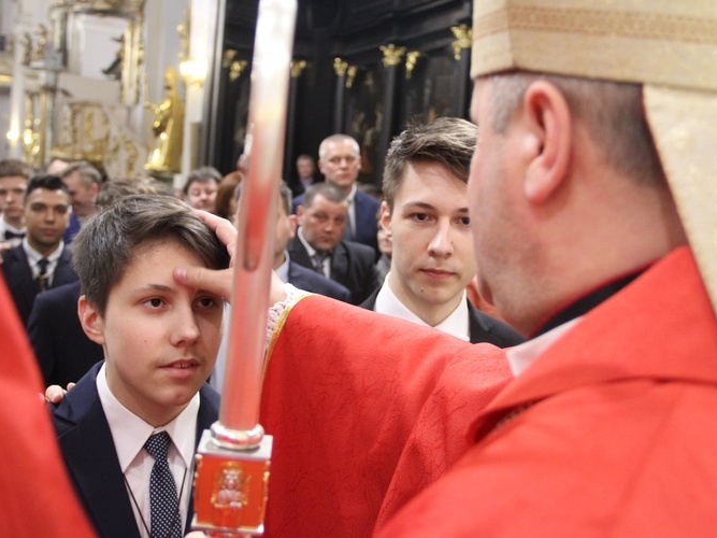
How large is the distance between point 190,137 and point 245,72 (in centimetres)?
155

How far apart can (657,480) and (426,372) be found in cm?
79

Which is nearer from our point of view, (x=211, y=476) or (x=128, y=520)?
(x=211, y=476)

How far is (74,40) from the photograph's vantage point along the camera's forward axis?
20.7 m

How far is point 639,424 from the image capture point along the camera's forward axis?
2.97 feet

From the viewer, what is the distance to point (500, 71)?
109 centimetres

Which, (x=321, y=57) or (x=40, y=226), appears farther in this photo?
(x=321, y=57)

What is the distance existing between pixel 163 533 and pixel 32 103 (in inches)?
852

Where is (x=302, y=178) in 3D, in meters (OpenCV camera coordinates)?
(-0.65, -1.05, 9.76)

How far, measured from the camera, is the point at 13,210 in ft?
20.7

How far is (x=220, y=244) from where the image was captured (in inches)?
75.1

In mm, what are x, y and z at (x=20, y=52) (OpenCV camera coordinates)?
(-9772, -6272, 24423)

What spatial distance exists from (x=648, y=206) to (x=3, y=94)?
95.7 ft

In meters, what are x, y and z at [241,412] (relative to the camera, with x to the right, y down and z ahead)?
(-0.11, 0.14, 0.81)

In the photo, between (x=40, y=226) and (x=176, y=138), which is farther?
(x=176, y=138)

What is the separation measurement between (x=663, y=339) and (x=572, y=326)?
11 centimetres

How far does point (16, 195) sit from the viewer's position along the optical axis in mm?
6345

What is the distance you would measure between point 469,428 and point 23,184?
19.8 ft

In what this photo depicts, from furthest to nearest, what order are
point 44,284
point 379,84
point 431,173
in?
point 379,84 > point 44,284 > point 431,173

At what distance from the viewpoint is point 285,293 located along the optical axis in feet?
6.20

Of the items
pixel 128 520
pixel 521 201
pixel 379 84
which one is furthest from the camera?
pixel 379 84

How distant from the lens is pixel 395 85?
11.1 metres

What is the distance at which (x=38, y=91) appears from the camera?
21.0 metres
